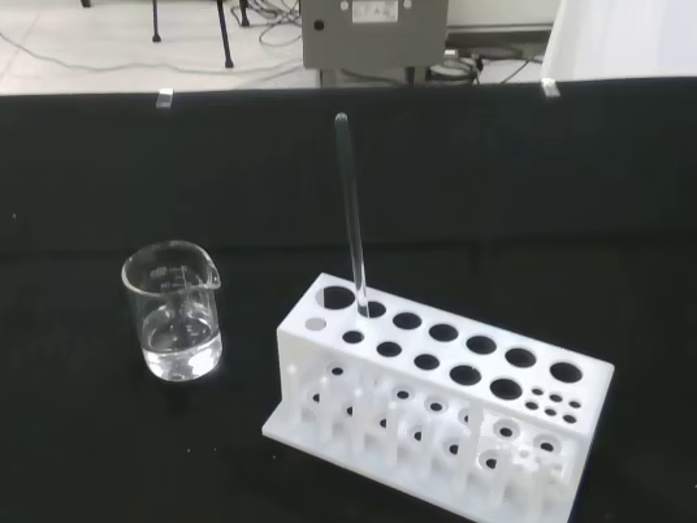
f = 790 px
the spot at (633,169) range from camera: 35.3 inches
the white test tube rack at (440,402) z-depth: 21.4 inches
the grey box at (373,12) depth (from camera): 94.4 inches
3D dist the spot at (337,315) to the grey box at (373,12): 77.8 inches
